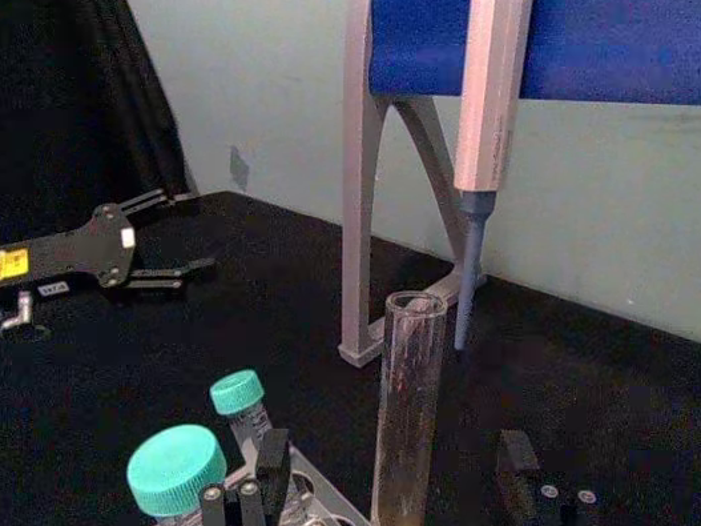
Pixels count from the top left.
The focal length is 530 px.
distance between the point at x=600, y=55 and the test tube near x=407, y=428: 19 cm
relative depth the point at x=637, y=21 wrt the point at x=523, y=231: -25 cm
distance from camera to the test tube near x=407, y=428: 16 cm
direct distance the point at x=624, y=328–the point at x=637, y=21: 26 cm
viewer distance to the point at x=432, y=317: 15 cm
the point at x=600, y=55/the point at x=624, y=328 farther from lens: the point at x=624, y=328
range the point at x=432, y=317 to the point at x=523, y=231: 34 cm
